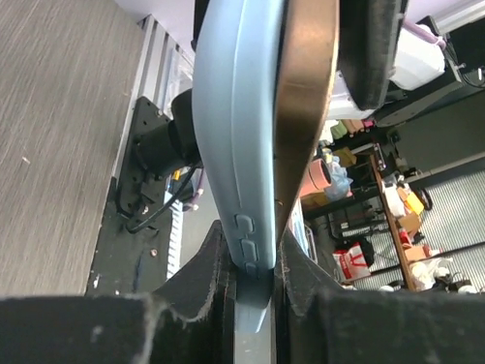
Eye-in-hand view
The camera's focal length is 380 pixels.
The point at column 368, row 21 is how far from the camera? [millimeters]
106
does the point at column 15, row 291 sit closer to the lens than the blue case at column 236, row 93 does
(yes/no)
No.
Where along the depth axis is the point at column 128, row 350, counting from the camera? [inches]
1.3
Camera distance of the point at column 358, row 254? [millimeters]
3875
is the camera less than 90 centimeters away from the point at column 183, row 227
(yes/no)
Yes.
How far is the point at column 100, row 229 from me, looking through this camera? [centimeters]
42.2
